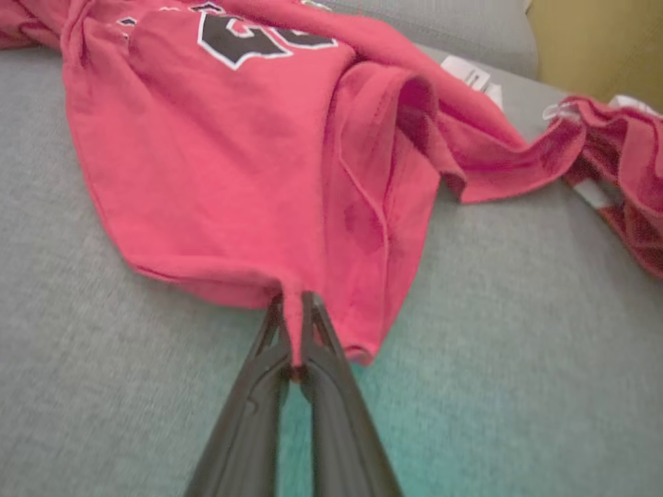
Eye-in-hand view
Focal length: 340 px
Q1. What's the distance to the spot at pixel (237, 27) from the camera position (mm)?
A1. 183 mm

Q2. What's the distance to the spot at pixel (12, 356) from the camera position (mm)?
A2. 99 mm

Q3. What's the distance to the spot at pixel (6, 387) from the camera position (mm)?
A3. 94 mm

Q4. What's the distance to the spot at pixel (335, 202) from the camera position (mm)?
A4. 144 mm

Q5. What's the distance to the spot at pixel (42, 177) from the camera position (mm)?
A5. 136 mm

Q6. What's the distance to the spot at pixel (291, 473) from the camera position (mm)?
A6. 101 mm

